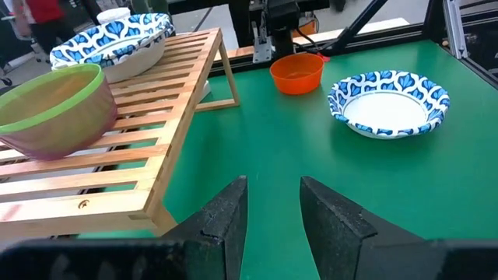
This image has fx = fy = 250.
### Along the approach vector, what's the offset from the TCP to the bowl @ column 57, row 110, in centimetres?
Something like 12.0 centimetres.

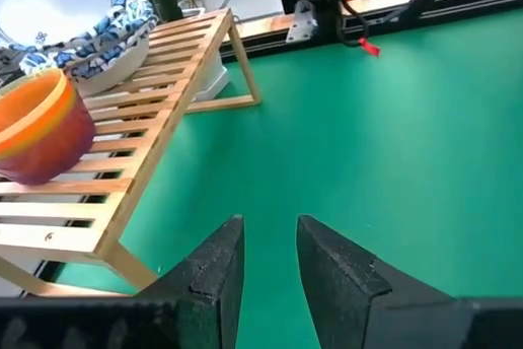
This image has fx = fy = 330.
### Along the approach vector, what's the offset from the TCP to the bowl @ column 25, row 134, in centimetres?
Something like 17.9 centimetres.

